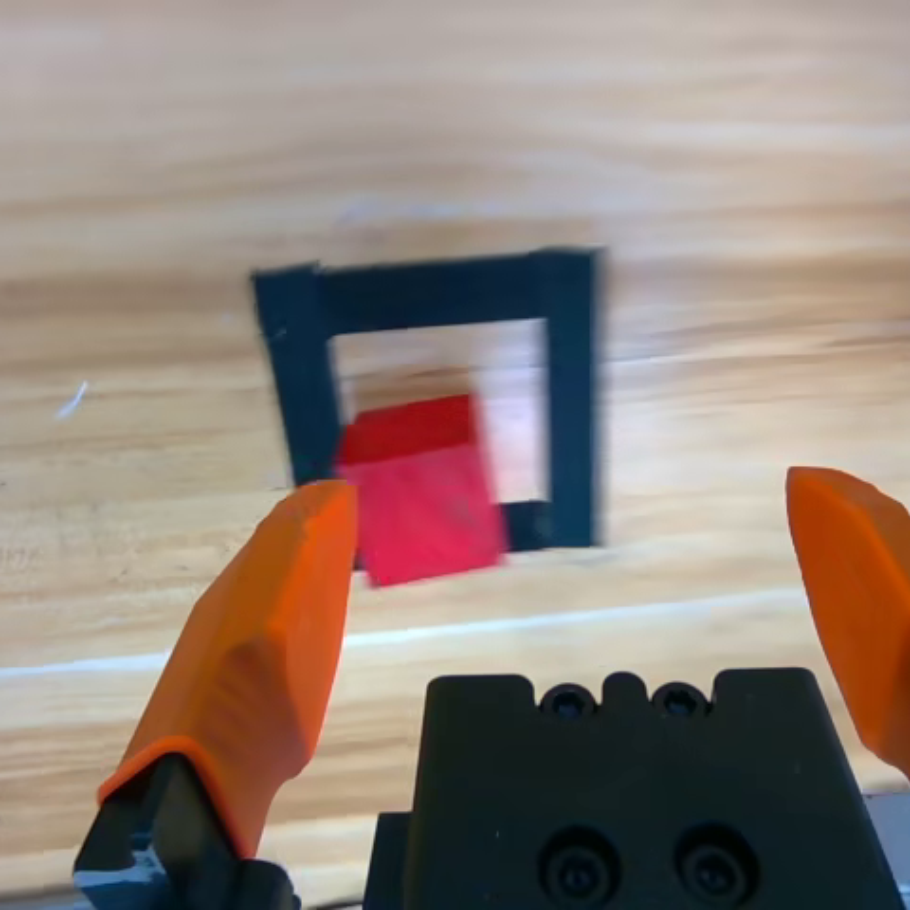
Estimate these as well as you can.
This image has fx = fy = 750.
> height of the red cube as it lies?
1.7in
